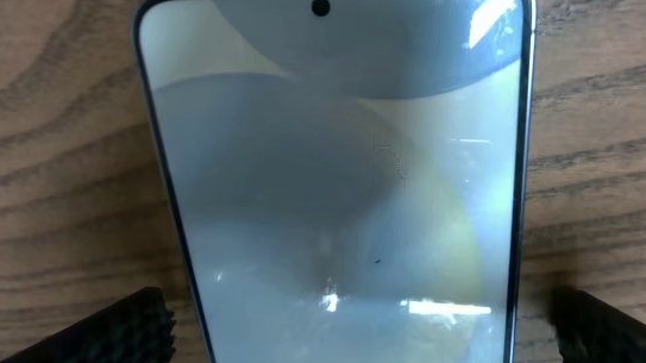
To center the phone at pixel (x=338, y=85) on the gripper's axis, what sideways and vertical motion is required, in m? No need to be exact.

That's 0.00 m to the left and 0.05 m up.

